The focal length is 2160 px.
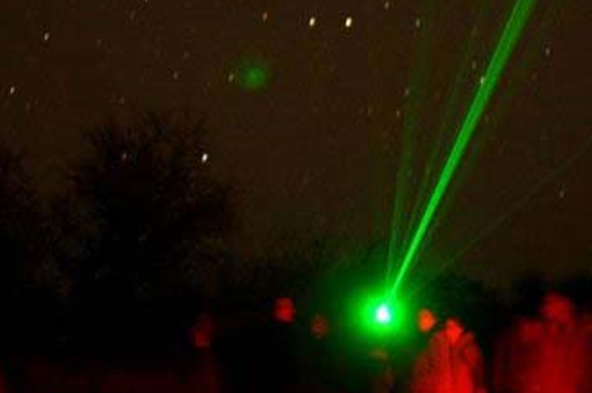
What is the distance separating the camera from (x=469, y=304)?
3923cm

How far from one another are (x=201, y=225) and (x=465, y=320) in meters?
18.0

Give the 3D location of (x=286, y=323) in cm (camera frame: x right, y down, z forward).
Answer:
(-8, 106, 1805)

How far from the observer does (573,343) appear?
1739 cm

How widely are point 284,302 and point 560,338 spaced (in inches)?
91.4

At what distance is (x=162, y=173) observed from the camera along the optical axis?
145 feet

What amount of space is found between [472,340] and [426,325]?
1.66ft

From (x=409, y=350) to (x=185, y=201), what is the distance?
2463 centimetres

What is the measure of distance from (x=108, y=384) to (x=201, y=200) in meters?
20.5

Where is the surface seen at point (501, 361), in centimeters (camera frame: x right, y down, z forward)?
(168, 135, 1771)

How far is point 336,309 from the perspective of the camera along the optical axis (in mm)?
22781

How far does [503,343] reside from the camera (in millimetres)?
17664

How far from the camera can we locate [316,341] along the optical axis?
18.0 meters

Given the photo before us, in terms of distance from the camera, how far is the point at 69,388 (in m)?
23.7

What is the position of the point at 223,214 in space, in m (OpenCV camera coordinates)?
(-1.49, 0.37, 44.39)

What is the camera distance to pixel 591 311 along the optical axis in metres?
18.6

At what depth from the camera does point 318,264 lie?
197ft

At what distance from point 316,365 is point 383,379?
1.00 metres
